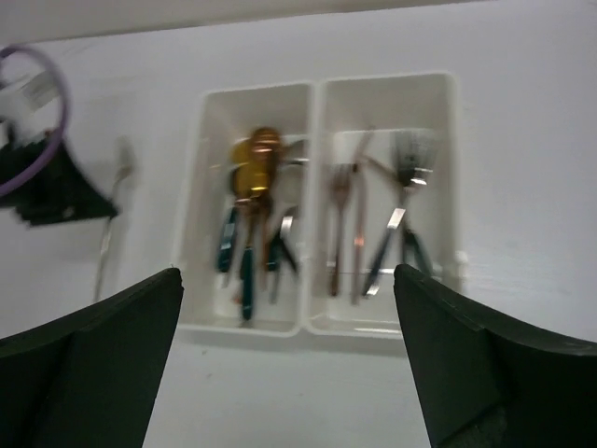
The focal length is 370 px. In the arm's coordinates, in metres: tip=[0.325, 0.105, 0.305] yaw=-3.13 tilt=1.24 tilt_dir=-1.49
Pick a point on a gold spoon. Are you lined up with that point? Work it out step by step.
Gold spoon: pixel (257, 159)
Going straight down, the gripper lands at: (352, 330)
Offset right in the image ≈ -0.100 m
Offset up in the image ≈ 0.203 m
Image right, in the arm's axes = (cos(yaw), sin(yaw)) = (cos(-3.13), sin(-3.13)) = (-1.000, -0.012)
Image up, in the arm's axes = (-sin(yaw), cos(yaw)) = (0.012, -1.000)
Move = offset right * image right + offset up * image up = -0.100 * (-1.000, -0.012) + 0.203 * (0.012, -1.000) = (0.102, -0.202) m
Target = tip + move = (0.325, 0.105) + (0.102, -0.202) = (0.427, -0.097) m
Distance to move = sqrt(0.102^2 + (-0.202)^2) = 0.226 m
Lined up (within 0.02 m)? 0.226 >= 0.02, so no
